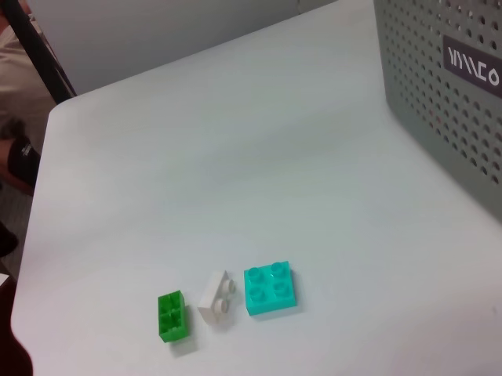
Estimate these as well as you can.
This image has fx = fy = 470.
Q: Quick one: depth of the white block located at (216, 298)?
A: Estimated at 31.1cm.
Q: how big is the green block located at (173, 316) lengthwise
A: It's 3.2cm long.
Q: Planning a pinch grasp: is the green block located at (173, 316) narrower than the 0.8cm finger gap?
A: no
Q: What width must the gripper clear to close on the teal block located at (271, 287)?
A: 3.3cm, roughly.
